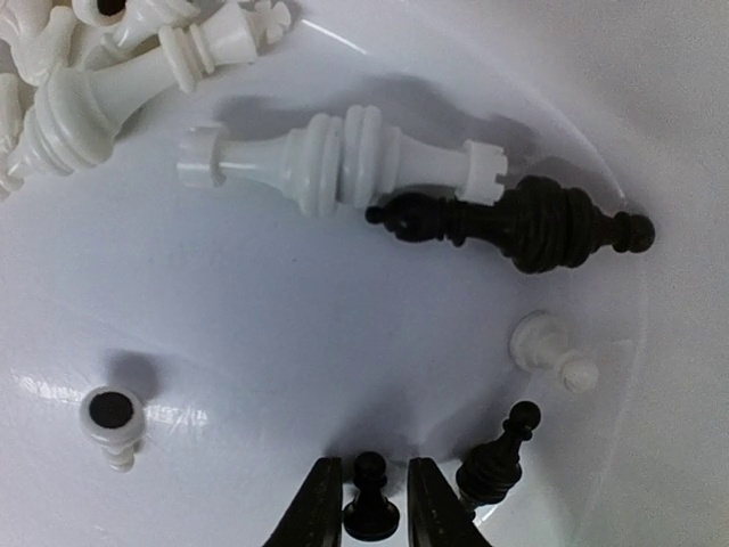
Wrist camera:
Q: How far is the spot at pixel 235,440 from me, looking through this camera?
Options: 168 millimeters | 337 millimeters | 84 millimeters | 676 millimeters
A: 84 millimeters
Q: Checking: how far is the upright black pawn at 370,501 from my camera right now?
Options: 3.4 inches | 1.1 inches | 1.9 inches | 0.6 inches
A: 3.4 inches
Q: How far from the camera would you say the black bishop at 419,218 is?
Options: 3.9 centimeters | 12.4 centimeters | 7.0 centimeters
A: 7.0 centimeters
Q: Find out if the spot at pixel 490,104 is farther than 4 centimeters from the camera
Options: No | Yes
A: Yes
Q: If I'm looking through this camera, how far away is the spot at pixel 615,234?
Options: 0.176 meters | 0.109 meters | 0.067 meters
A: 0.067 meters
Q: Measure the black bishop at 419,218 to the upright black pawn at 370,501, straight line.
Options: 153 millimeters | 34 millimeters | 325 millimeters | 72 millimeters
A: 72 millimeters
